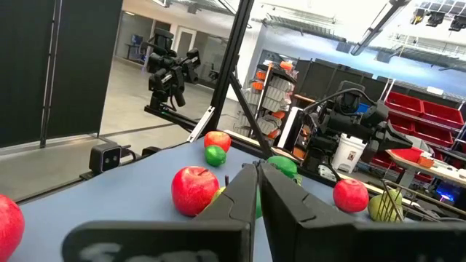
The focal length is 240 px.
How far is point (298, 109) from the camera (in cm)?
230.1
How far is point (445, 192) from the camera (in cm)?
300.2
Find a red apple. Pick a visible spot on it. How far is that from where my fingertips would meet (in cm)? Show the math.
Where the fingertips would meet: pixel (256, 171), depth ≈ 10.9 cm
Red apple: pixel (194, 183), depth ≈ 36.7 cm
Ahead = object depth - fingertip depth = 36.7 - 10.9 = 25.8 cm
Right of the fingertips ≈ -7.1 cm
Down from the fingertips ≈ 6.2 cm
Distance = √(ahead² + right² + down²) = √(25.8² + (-7.1)² + 6.2²) = 27.5 cm
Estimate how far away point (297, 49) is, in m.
4.951
